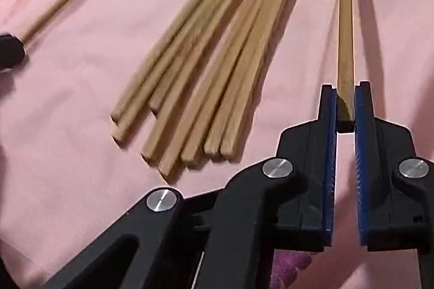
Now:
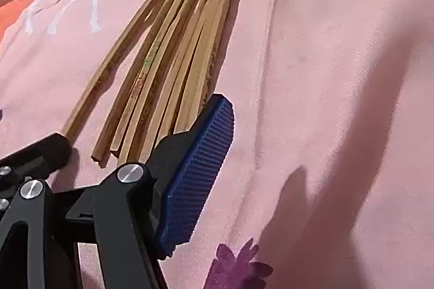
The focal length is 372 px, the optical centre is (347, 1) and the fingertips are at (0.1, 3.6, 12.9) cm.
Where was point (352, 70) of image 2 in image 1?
[417, 68]
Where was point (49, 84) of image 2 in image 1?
[85, 29]
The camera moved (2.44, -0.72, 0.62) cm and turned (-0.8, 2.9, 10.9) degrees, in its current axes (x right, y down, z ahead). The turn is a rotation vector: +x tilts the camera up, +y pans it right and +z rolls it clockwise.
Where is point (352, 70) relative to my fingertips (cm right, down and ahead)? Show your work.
In image 1: (417, 68)
Lens distortion: small
With the camera's turn undone = (417, 68) rotated by (0.8, -2.9, -10.9) degrees = (408, 50)
Shift in x = 408 - 352 = 56 px
Pixels from centre = 408 - 347 = 61 px
Depth = (focal length * move right - pixels from centre * move ahead) / shift = (372 * 2.44 - 61 * 0.62) / 56 = (907.68 - 37.82) / 56 = 869.86 / 56 = 15.5 cm
Right of the camera = (x - centre x) * depth / focal length = (352 - 347) * 15.5 / 372 = 0.2 cm
Down from the camera = (y - centre y) * depth / focal length = (70 - 1) * 15.5 / 372 = 2.9 cm
From the fingertips = (right, down, depth) - fingertips = (0.2, 2.9, 15.5) - (0.1, 3.6, 12.9) = (0.1, -0.7, 2.6) cm
Is that point where the fingertips would close? no
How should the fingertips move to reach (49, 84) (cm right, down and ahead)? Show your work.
In image 1: (85, 29)
Lens distortion: too large to triangulate
Depth ~ 18.2 cm
Right of the camera ~ -19.6 cm
Down from the camera ~ 5.5 cm
From the fingertips = (right, down, depth) - fingertips = (-19.6, 5.5, 18.2) - (0.1, 3.6, 12.9) = (-19.7, 1.9, 5.3) cm
Is that point where the fingertips would close? no
